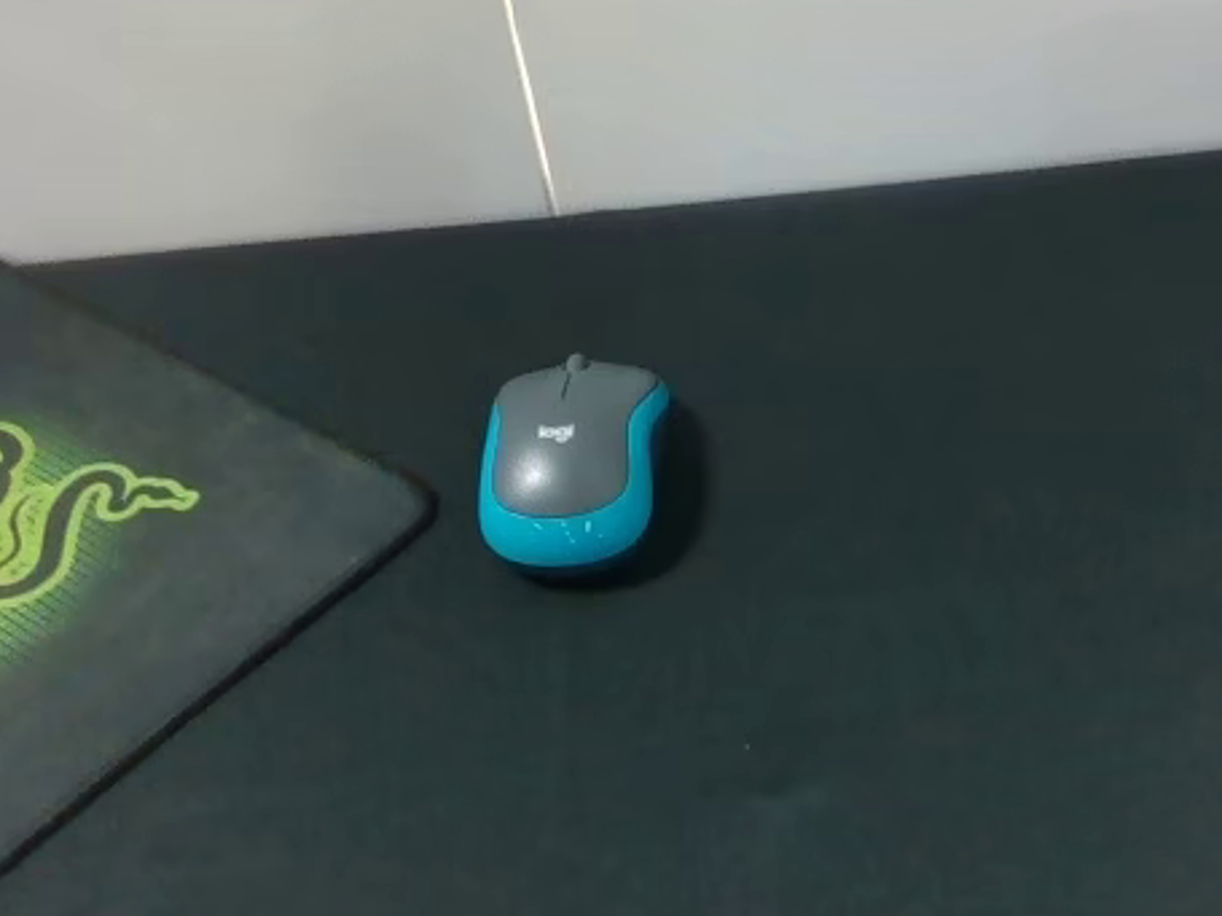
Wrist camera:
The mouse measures 5.5 centimetres across.
